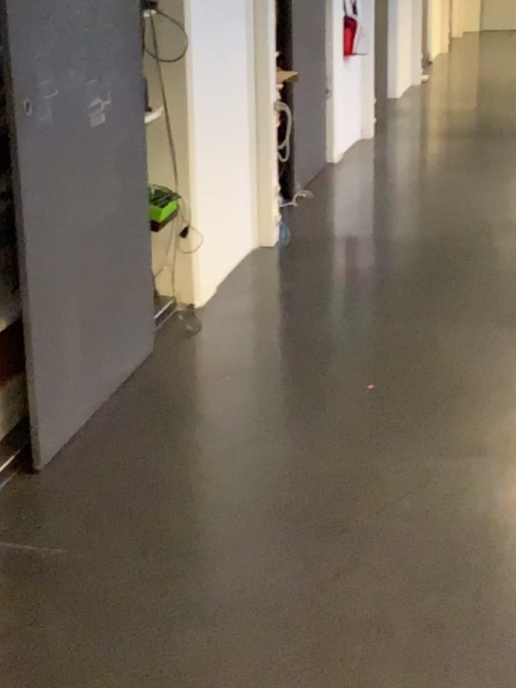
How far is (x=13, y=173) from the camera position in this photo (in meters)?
3.19

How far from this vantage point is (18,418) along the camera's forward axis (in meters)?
3.58

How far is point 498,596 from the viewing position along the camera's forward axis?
2802 mm

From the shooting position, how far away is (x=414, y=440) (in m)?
3.63

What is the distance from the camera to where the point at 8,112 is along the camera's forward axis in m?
3.17

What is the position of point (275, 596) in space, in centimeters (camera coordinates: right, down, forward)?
(4, 58, 283)

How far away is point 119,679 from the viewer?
2.53 meters

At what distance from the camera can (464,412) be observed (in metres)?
3.81

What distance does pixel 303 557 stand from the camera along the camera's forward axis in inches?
118

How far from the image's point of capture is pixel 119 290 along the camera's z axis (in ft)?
13.2

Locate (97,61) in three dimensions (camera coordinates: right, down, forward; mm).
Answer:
(-512, -897, 3687)

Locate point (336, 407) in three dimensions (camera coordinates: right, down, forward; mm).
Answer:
(255, 202, 3884)
